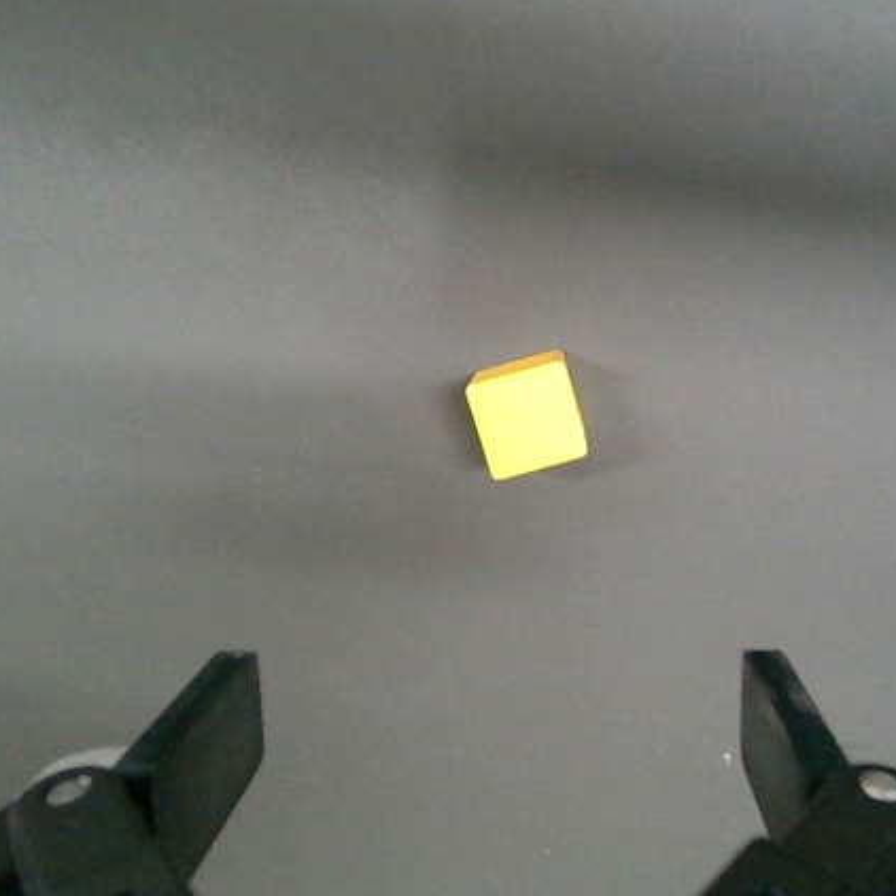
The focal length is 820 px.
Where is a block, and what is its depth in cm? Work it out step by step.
Pixel: (525, 412)
Edge pixels: (512, 363), (541, 468)
Size in the image = √((541 − 512)² + (468 − 363)²) = 109 px
Actual size ≈ 5.4 cm
Depth = focal length × actual size / size in the image = 820 × 5.4 / 109 = 40.6 cm
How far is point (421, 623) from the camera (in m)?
0.475
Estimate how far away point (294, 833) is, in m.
0.500
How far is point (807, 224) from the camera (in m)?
0.436
